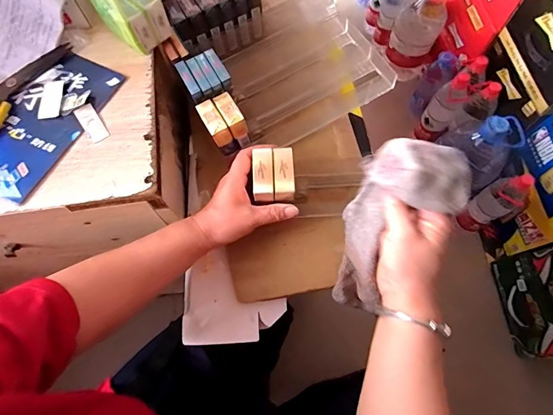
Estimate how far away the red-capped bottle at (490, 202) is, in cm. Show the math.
Opposite edges: (456, 220), (534, 183)
True span ~ 24.0 cm
Apparent span = sqrt((534 - 456)**2 + (220 - 183)**2) = 86 px
Focal length ~ 350 px
Depth = focal length * true span / apparent span = 350 * 24.0 / 86 = 97.7 cm
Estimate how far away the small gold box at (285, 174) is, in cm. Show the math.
Opposite edges: (282, 147), (284, 202)
True span ~ 6.5 cm
Apparent span = sqrt((284 - 282)**2 + (202 - 147)**2) = 55 px
Depth = focal length * true span / apparent span = 350 * 6.5 / 55 = 41.4 cm
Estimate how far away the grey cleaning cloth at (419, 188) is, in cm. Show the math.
Opposite edges: (434, 143), (358, 307)
True span ~ 20.7 cm
Apparent span = sqrt((434 - 358)**2 + (307 - 143)**2) = 181 px
Depth = focal length * true span / apparent span = 350 * 20.7 / 181 = 40.0 cm
